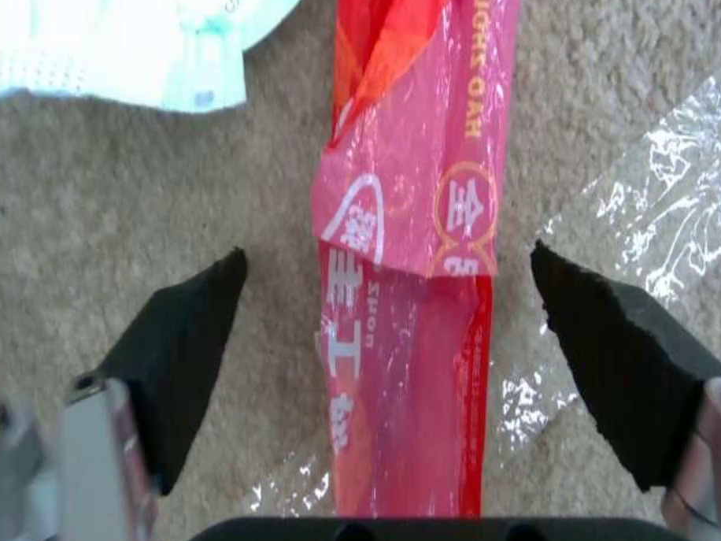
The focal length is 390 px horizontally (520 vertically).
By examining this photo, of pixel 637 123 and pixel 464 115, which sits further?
pixel 637 123

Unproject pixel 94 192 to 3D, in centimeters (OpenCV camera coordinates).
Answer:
(-7.9, -1.7, 11.3)

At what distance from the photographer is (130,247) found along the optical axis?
0.372 feet

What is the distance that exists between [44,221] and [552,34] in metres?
0.162

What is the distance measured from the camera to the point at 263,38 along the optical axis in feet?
0.373

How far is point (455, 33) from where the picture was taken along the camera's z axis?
9.8cm

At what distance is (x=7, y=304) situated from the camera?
0.111 m

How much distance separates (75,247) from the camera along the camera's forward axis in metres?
0.113

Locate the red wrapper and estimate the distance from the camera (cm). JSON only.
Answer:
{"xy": [410, 244], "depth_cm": 9.7}

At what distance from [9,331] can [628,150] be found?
19.3 centimetres

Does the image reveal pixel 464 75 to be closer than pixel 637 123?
Yes

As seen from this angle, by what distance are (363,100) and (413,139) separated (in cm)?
1.4

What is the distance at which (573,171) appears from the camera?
0.121 m

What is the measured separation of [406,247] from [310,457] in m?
0.059

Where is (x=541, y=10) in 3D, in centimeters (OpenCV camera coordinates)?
(5.8, -6.3, 12.2)

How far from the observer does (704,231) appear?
123 mm

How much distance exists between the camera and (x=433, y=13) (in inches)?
3.76

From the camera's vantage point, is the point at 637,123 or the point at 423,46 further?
the point at 637,123
